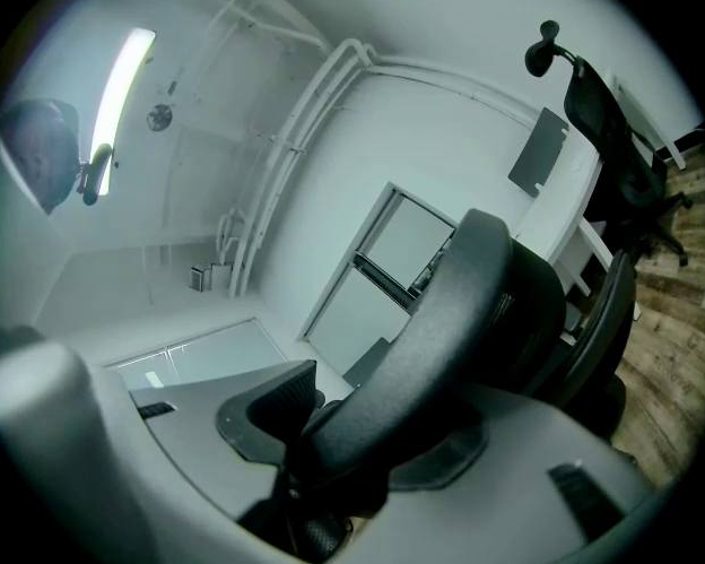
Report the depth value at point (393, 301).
1.542 metres
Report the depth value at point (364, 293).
1.685 metres
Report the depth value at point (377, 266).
1.614 metres
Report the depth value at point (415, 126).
1.046 metres
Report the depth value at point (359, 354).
1.822 metres
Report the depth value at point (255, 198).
1.478 metres
